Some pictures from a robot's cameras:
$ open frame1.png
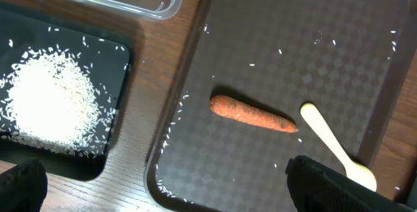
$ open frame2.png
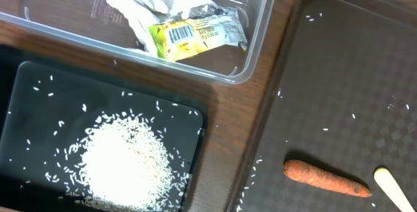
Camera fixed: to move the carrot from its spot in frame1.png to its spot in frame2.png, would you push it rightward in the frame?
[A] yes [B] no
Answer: A
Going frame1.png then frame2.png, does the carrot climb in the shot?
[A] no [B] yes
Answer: A
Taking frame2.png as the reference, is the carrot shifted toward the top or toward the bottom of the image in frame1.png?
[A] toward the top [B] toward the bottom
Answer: A
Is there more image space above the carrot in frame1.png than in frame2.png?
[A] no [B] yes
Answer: A
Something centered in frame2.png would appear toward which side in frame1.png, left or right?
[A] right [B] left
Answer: B
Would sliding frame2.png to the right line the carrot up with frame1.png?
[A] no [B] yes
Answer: A
